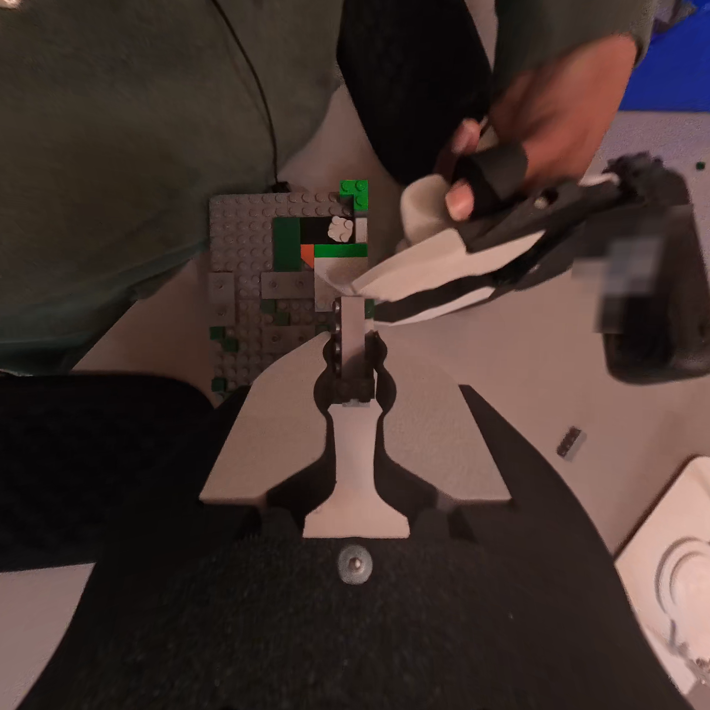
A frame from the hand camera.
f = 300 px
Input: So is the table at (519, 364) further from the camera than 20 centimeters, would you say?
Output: yes
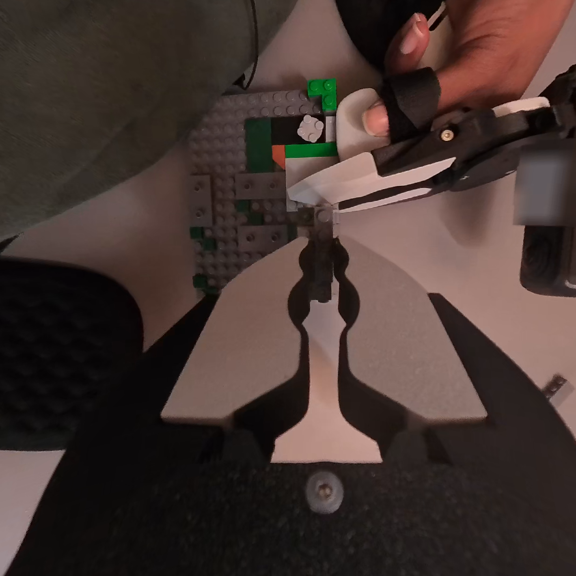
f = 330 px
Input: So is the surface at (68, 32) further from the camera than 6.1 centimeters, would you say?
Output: yes
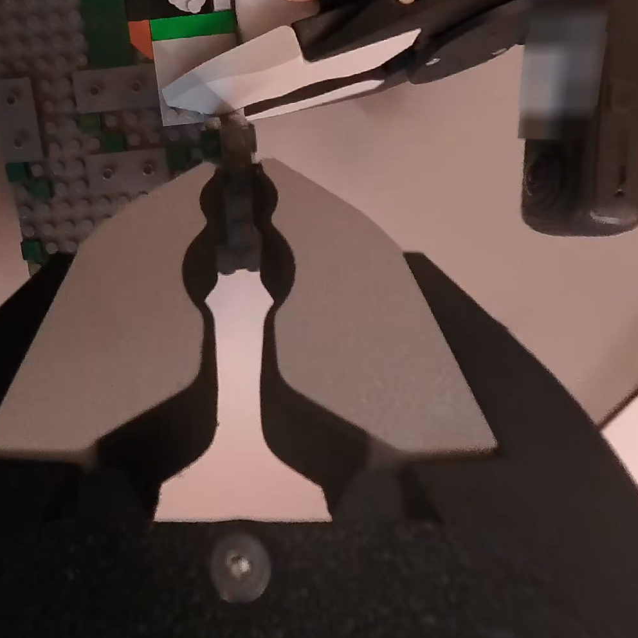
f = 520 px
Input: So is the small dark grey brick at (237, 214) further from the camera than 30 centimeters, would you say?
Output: no
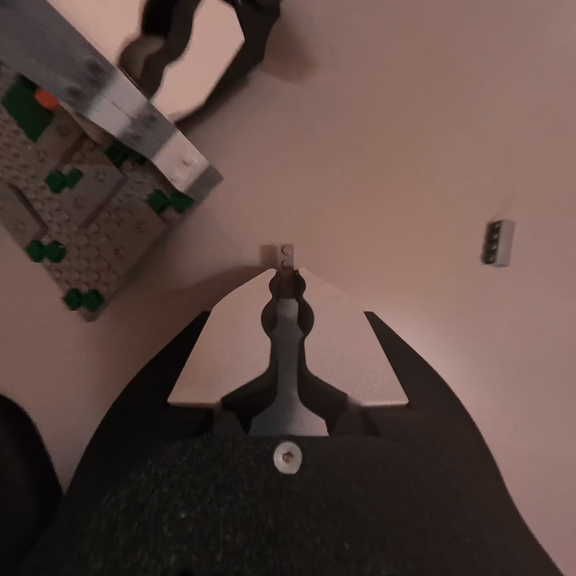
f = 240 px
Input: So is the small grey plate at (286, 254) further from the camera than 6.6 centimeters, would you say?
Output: yes
